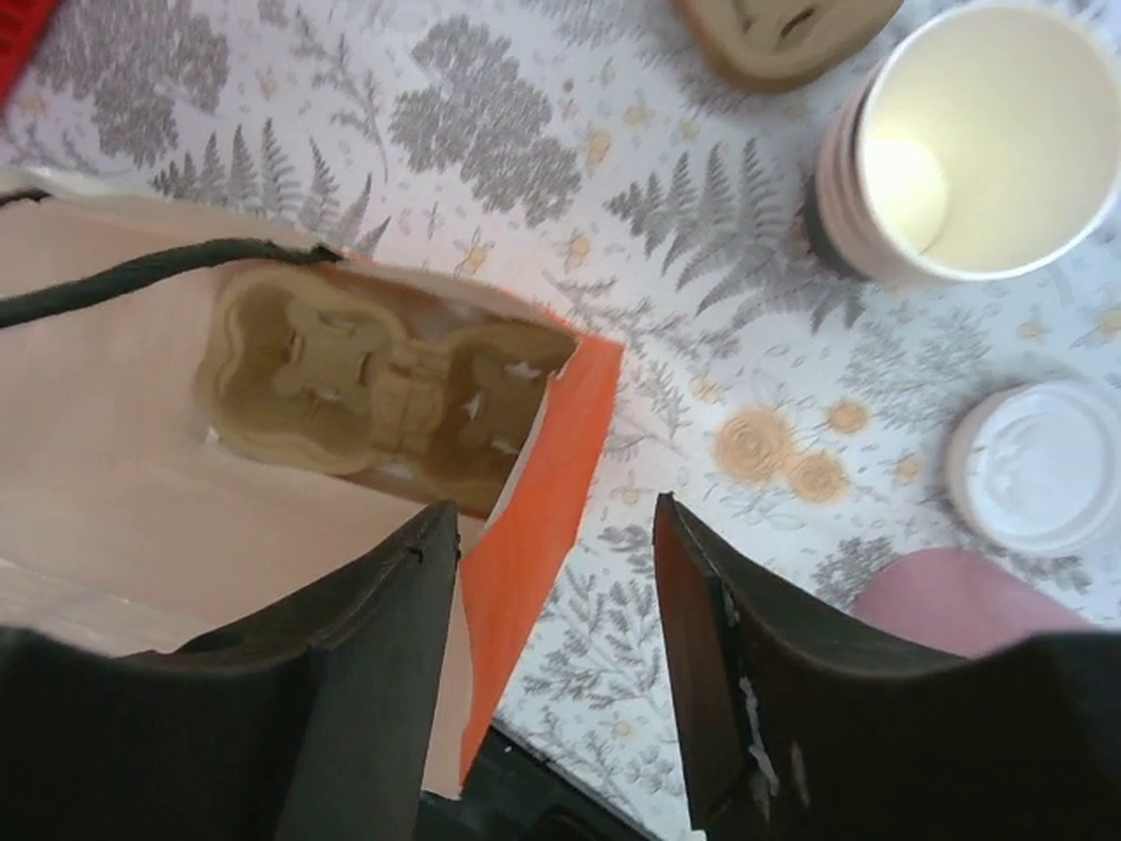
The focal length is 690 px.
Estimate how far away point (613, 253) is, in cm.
39.8
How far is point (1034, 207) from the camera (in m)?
0.246
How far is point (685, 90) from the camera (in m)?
0.383
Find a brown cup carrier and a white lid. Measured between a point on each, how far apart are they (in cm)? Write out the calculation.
Brown cup carrier: pixel (768, 44), depth ~ 34.4 cm
White lid: pixel (1034, 459), depth ~ 36.2 cm
Offset across the image ~ 25.7 cm
Depth offset = 36.2 - 34.4 = 1.8 cm
Distance = sqrt(offset across the image**2 + depth offset**2) = sqrt(25.7**2 + 1.8**2) = 25.8 cm
